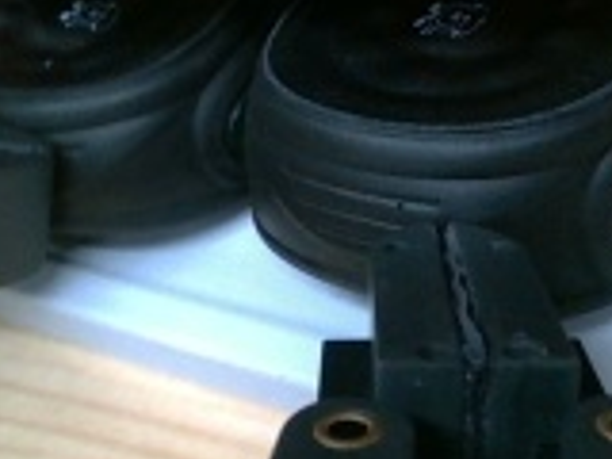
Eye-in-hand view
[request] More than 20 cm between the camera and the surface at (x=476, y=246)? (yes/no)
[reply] no
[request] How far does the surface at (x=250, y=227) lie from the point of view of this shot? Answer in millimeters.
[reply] 157 mm
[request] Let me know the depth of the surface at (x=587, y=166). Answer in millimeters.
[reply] 96 mm
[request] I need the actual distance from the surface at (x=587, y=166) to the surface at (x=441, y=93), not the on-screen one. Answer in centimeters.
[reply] 1.9 cm
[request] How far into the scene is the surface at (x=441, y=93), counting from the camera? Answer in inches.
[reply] 3.9 in
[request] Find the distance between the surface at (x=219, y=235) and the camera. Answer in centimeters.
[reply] 15.8 cm
